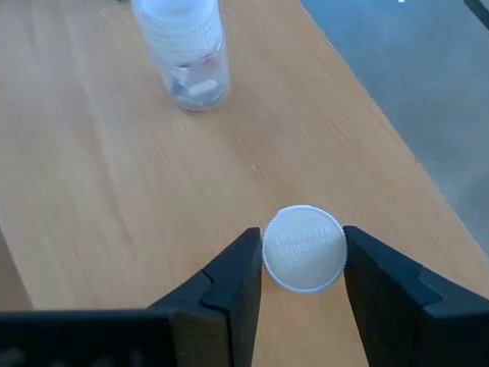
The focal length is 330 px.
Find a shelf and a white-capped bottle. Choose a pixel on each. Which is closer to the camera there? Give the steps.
Shelf: at (95, 174), depth ≈ 16.1 cm
White-capped bottle: at (305, 250), depth ≈ 9.7 cm
Comparison: 9.7 < 16.1
Closer: white-capped bottle
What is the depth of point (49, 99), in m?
0.169
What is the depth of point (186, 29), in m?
0.123
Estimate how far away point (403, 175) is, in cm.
16.7
